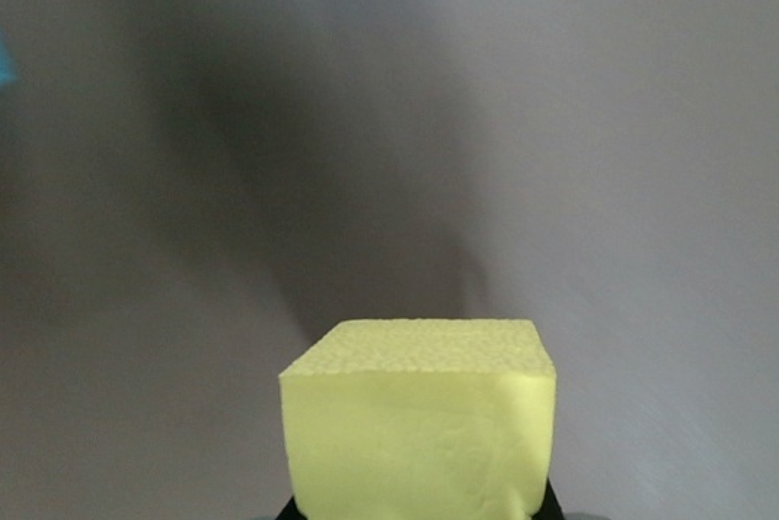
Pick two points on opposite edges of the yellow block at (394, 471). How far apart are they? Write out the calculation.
Physical size ≈ 5.5 cm
Opposite edges: (290, 471), (546, 471)
Size in pixels = 546 - 290 = 256 px
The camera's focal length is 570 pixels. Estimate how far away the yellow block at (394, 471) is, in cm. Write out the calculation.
Depth = focal length * physical size / size in pixels = 570 * 5.5 / 256 = 12.2 cm
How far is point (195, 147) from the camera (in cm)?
23.5
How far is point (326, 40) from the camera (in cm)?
22.9
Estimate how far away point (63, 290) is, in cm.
24.2
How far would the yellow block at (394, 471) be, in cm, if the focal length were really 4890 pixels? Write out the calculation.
Depth = focal length * physical size / size in pixels = 4890 * 5.5 / 256 = 105.1 cm
